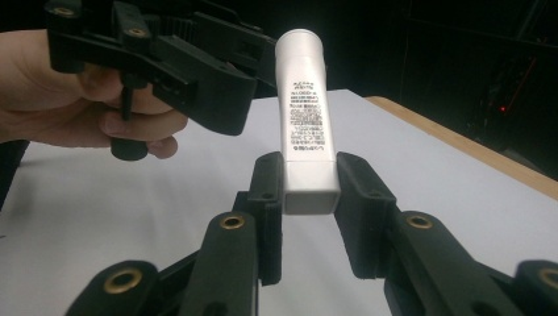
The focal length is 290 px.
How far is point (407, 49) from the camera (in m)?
1.319
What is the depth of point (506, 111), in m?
1.701
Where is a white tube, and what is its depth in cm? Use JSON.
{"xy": [311, 181], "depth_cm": 8.1}
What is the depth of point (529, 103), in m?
1.586
